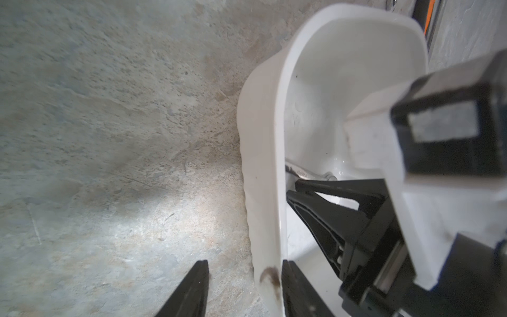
Distance from the fingertips to the white rounded plastic storage box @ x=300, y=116: 5 in.
